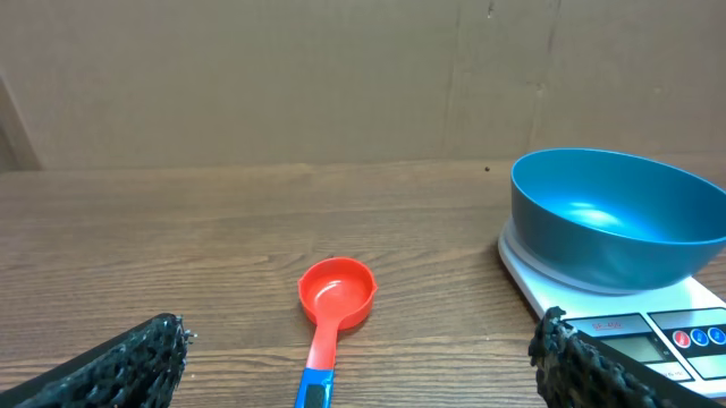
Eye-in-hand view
Q1. Guess how far the brown cardboard wall @ (342, 79) is from the lens. (in m)
A1. 0.555 m

Q2. Pick the nearer of the spot at (128, 294) and the spot at (258, 218).
A2. the spot at (128, 294)

Q3. Which is farther from the spot the photo was taken from, the spot at (507, 253) or the spot at (503, 381)?
A3. the spot at (507, 253)

